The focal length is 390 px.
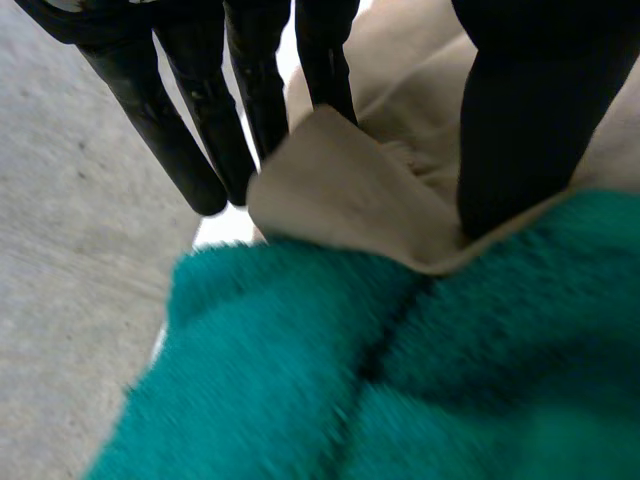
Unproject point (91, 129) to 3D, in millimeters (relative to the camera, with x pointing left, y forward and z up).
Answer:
(288, 488, 143)

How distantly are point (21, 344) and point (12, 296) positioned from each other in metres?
0.05

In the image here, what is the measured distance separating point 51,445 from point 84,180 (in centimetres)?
28.8

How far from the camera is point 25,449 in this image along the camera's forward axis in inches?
14.66

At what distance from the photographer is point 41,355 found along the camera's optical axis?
0.40m

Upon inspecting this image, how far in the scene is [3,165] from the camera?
0.42 meters

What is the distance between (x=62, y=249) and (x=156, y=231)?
0.11 meters

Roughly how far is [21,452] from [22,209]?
0.800ft

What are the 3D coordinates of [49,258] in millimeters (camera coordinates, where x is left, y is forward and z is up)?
(296, 424, -17)

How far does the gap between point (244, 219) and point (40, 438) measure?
11.55 inches

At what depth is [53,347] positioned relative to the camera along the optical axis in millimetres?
406

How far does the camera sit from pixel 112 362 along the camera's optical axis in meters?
0.44

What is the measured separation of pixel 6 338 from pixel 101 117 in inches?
11.11

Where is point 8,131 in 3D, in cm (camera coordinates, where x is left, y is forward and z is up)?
(34.6, 43.1, 12.4)

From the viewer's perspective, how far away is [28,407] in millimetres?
381

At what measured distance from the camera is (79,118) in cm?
48.3

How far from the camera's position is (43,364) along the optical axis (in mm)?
397

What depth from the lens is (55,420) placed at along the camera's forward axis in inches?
15.43
